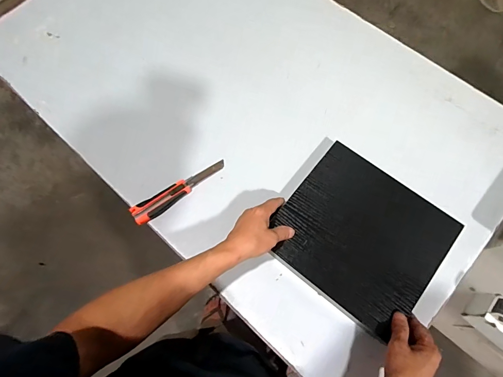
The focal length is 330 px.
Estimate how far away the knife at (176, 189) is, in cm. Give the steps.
Edge pixels: (132, 216), (224, 166)
Physical size across the view: about 21.1 cm
Size in pixels = sqrt((224 - 132)^2 + (216 - 166)^2) = 105 px
Distance = focal length * physical size / size in pixels = 330 * 21.1 / 105 = 66.3 cm
